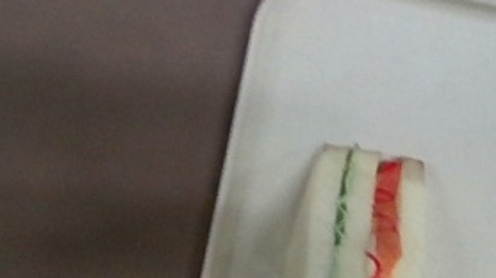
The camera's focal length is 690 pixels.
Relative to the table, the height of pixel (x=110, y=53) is 0.0 cm.
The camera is 32.4 cm above the table.
